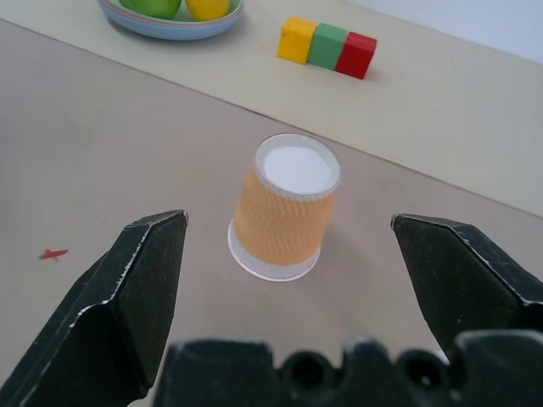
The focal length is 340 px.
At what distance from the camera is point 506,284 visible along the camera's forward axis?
0.06 m

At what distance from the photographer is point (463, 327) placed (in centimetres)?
7.1

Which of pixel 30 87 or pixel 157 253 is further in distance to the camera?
pixel 30 87

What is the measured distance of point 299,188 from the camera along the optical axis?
19.4cm

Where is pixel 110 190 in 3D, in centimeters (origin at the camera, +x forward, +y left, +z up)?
(26.5, 12.3, 0.9)

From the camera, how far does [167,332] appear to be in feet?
0.26

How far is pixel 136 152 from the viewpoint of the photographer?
0.30 metres

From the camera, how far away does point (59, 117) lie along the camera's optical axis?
30.8cm

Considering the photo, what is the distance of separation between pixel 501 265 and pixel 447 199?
30.3 cm

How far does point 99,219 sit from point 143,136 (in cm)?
9.8

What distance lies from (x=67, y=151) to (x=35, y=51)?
0.17m

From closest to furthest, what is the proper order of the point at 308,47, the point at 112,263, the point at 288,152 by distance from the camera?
the point at 112,263, the point at 288,152, the point at 308,47

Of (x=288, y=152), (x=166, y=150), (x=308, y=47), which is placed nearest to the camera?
(x=288, y=152)

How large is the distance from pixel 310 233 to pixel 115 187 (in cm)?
16.1

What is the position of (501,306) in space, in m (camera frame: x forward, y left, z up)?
(0.061, -0.044, -0.019)

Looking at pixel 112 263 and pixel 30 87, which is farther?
pixel 30 87

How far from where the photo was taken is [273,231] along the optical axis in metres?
0.21

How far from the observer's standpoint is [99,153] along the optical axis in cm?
28.8

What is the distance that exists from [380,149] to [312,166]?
0.19m

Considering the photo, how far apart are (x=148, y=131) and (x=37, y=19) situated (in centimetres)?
24.9

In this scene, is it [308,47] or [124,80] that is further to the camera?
[308,47]

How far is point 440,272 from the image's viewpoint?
0.258 ft

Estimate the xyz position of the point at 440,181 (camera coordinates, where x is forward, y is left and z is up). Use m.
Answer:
(0.350, -0.184, 0.021)
